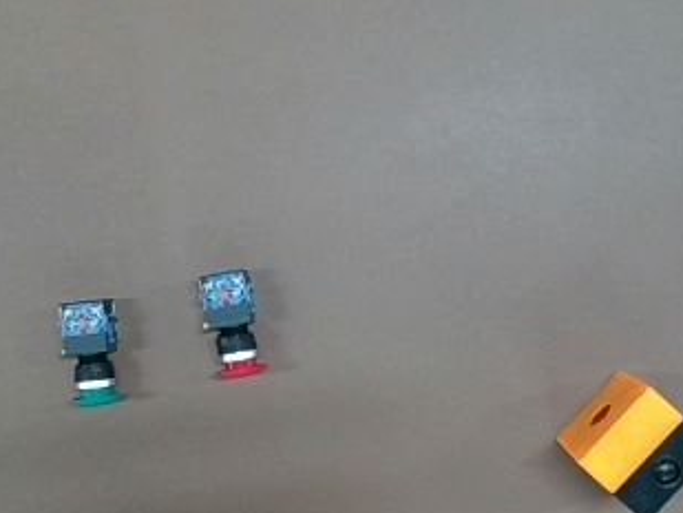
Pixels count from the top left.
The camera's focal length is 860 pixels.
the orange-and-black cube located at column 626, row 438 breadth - 8.7 cm.
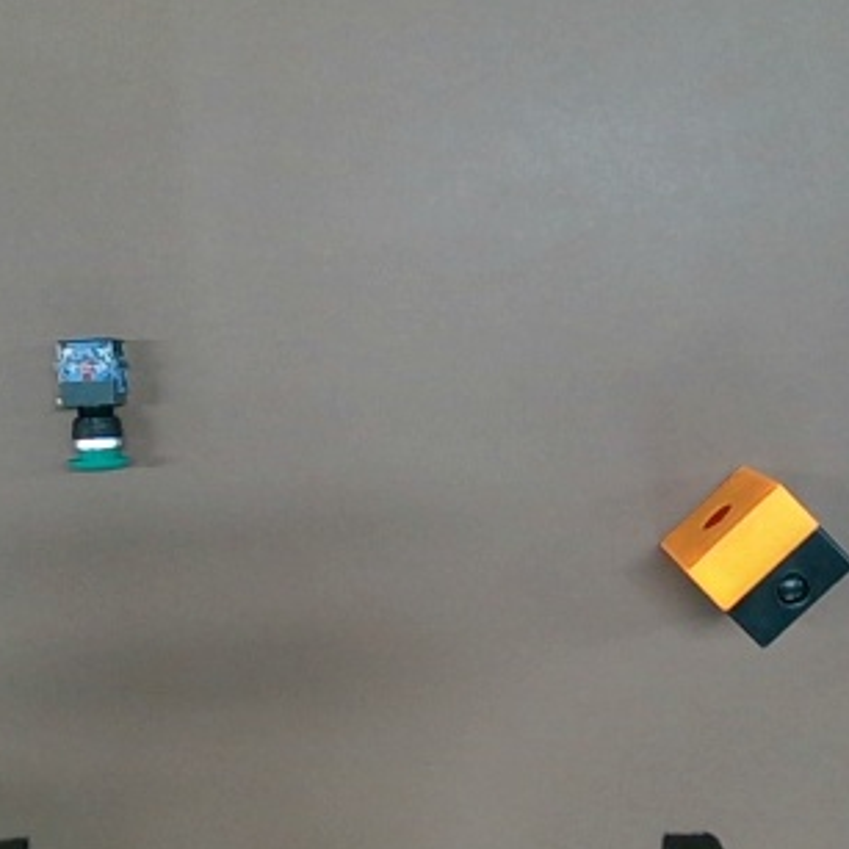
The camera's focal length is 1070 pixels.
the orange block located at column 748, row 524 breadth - 7.2 cm.
